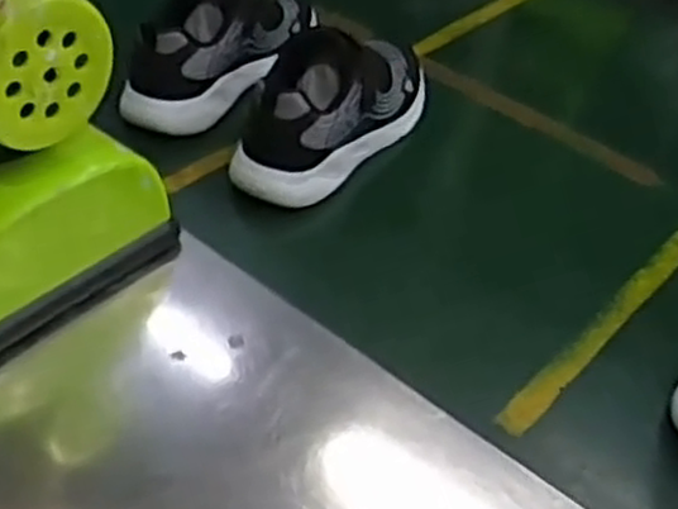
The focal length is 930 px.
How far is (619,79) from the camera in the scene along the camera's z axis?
1254mm

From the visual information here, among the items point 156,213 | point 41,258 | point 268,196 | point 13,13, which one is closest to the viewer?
point 13,13

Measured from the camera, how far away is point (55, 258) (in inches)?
23.01

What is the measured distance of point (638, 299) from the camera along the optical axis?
0.72 metres

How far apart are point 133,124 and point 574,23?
2.293 feet

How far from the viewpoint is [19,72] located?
522mm

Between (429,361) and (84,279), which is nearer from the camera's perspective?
(84,279)

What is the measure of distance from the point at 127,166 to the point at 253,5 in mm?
299

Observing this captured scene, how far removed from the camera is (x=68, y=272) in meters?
0.60

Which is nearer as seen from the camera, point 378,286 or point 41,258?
point 41,258

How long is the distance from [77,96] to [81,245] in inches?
3.83

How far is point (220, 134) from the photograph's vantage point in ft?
2.82

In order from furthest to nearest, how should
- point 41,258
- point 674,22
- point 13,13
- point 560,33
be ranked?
point 560,33 → point 674,22 → point 41,258 → point 13,13

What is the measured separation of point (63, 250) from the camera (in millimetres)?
588

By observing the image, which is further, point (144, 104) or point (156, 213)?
point (144, 104)

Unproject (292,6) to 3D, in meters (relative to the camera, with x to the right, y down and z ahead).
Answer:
(-0.046, -0.245, 0.918)

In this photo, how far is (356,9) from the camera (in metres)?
1.51

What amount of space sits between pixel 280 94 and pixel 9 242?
247 millimetres

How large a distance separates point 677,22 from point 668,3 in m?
0.03

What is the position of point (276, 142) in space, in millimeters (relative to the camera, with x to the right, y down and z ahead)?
(-50, -89, 733)

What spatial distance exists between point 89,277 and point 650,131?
87.0 cm

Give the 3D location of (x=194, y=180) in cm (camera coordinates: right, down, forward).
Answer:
(-12.3, -6.3, 78.3)

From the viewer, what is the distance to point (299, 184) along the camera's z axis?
74.9 centimetres
